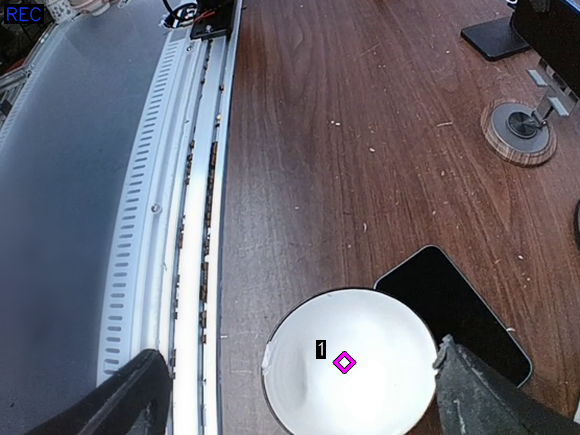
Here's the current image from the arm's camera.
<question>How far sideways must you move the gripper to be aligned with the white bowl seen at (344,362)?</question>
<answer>From here, 2.9cm to the right.</answer>
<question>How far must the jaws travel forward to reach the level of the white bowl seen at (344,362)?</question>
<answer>The white bowl seen at (344,362) is 8.1cm ahead.</answer>
